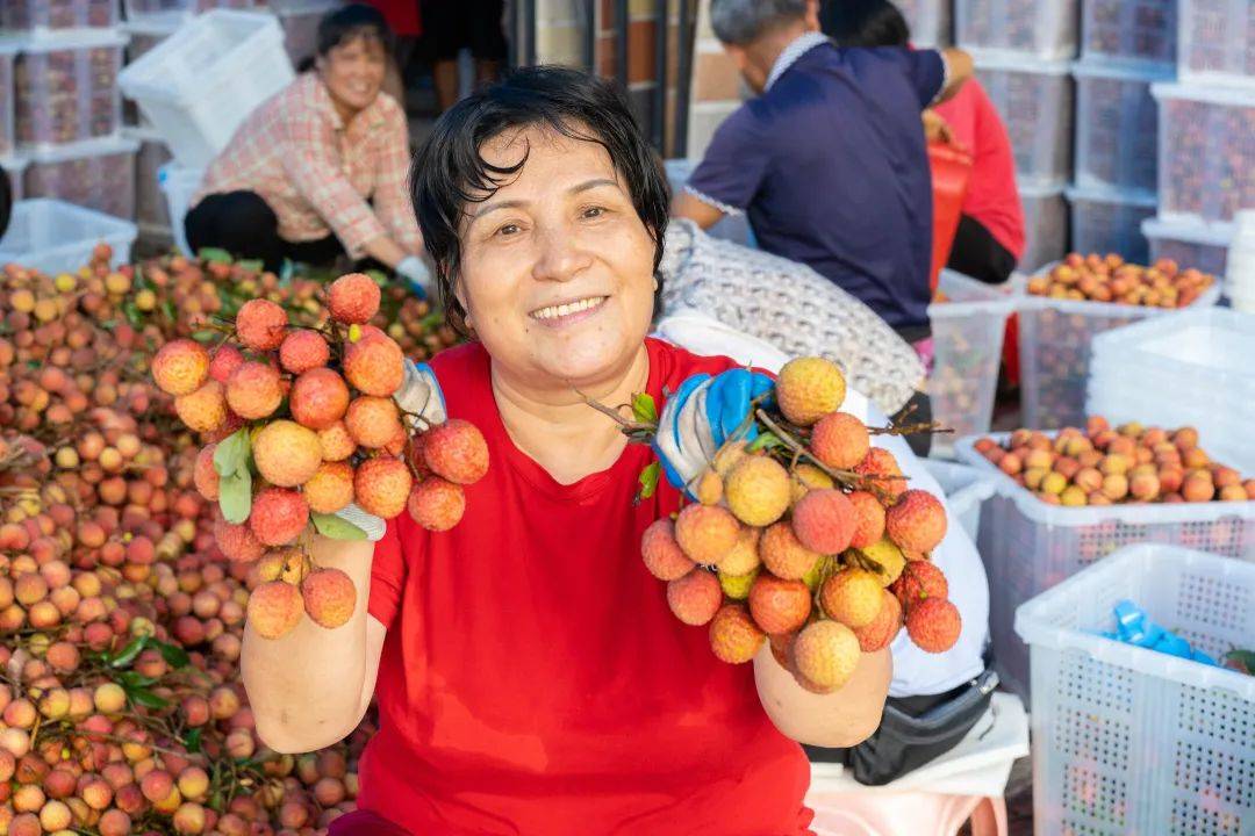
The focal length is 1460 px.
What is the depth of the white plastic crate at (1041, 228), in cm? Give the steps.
Edges: (1033, 186), (1032, 272)
Actual size ~ 24.9 cm
Size in the image = sqrt((1033 - 1032)**2 + (272 - 186)**2) = 86 px
Distance = focal length * actual size / size in the image = 1460 * 24.9 / 86 = 422.7 cm
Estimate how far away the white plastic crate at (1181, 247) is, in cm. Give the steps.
Edges: (1141, 230), (1229, 247)
Actual size ~ 23.1 cm
Size in the image = sqrt((1229 - 1141)**2 + (247 - 230)**2) = 90 px
Distance = focal length * actual size / size in the image = 1460 * 23.1 / 90 = 374.7 cm
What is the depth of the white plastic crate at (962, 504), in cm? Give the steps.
Edges: (935, 459), (977, 543)
Actual size ~ 15.7 cm
Size in the image = sqrt((977 - 935)**2 + (543 - 459)**2) = 94 px
Distance = focal length * actual size / size in the image = 1460 * 15.7 / 94 = 243.9 cm
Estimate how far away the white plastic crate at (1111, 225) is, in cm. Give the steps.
Edges: (1069, 211), (1156, 211)
Actual size ~ 24.6 cm
Size in the image = 1156 - 1069 = 87 px
Distance = focal length * actual size / size in the image = 1460 * 24.6 / 87 = 412.8 cm
